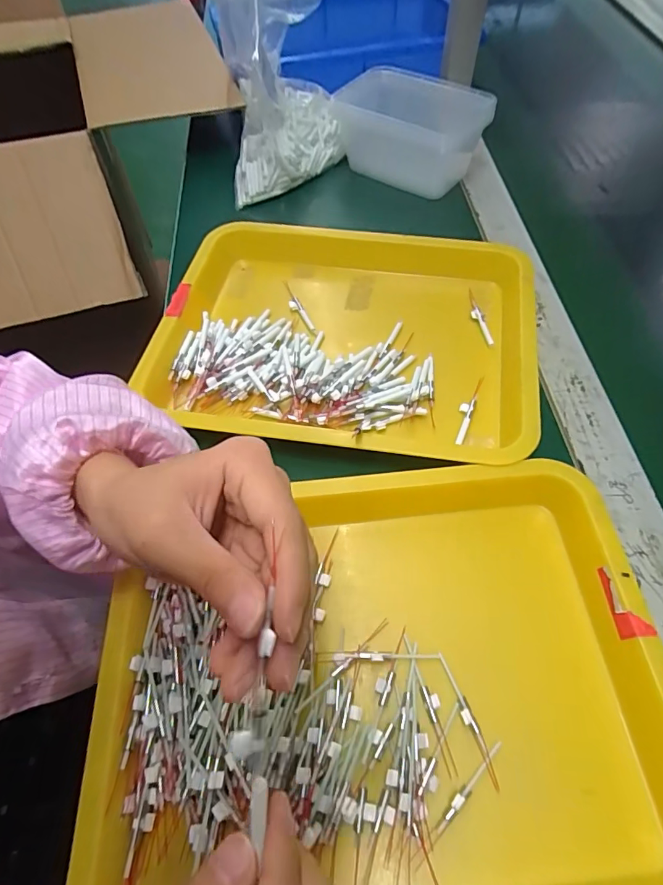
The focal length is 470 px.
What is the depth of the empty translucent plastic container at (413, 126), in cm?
58.8
